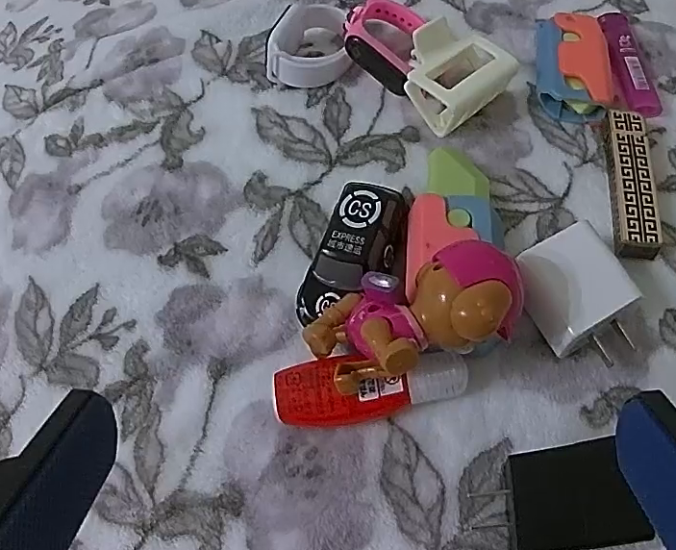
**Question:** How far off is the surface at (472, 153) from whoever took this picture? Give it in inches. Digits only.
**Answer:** 11.3

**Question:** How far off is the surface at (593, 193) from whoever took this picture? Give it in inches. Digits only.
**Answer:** 10.5

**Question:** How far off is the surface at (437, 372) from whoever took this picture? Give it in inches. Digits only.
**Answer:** 8.9

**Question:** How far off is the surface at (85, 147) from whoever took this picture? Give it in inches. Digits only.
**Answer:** 13.0

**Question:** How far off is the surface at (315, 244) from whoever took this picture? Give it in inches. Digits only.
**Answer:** 10.9

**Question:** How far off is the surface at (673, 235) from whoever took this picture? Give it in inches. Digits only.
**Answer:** 9.9

